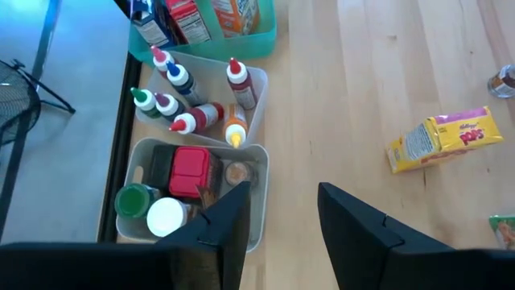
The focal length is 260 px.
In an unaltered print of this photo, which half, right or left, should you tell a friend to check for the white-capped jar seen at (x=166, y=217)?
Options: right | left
left

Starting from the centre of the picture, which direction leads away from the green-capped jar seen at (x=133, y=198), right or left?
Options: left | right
right

